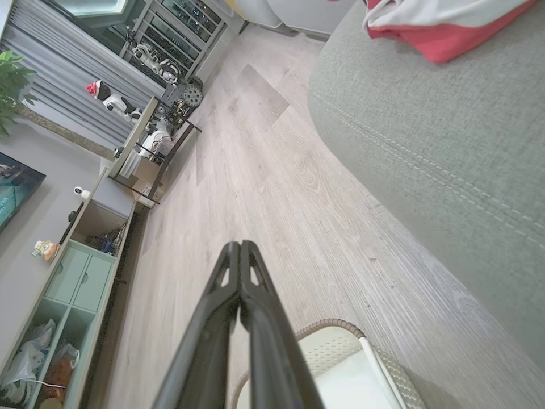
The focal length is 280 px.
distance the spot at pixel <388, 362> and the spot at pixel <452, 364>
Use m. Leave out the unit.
0.10
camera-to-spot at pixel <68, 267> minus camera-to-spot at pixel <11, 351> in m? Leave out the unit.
0.35
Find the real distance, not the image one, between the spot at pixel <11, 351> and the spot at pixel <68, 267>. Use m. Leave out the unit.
0.48
